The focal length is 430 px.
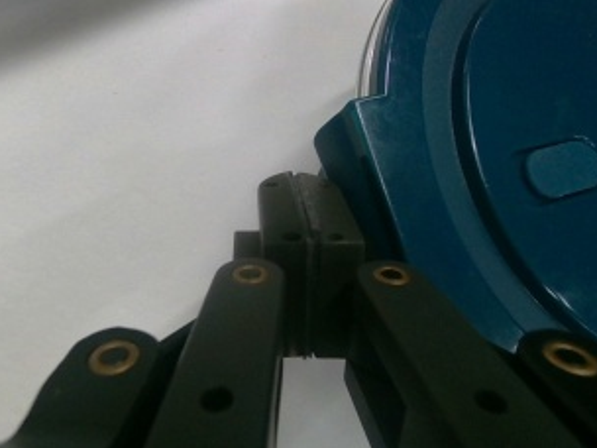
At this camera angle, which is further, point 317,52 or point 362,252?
point 317,52

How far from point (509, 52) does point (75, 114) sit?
0.127 m

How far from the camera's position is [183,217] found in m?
0.141

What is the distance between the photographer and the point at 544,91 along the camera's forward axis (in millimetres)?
97

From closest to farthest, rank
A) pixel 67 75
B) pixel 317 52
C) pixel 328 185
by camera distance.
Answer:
pixel 328 185 < pixel 67 75 < pixel 317 52

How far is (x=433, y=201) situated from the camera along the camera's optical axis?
0.290 ft

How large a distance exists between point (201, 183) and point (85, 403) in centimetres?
10.2

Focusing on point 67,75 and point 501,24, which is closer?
point 501,24

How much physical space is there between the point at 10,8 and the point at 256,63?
0.285 feet

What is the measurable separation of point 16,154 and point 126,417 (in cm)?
11.4

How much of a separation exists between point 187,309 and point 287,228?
62 mm

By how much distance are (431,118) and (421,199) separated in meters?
0.017

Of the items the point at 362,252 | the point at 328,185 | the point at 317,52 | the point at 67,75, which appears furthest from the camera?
the point at 317,52

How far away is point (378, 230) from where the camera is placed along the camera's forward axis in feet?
0.301

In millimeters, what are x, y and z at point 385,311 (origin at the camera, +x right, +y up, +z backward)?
(14, -14, -69)

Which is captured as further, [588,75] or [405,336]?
[588,75]

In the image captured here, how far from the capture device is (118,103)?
14.3 centimetres

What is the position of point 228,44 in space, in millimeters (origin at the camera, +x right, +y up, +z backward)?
(-27, 70, -162)

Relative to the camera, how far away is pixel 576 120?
97 millimetres

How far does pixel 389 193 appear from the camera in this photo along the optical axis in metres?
0.087

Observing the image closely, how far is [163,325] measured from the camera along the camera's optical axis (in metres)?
0.130

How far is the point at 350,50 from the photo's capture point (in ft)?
0.593

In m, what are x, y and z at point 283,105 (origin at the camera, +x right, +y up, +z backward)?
(-0.006, 0.046, -0.164)
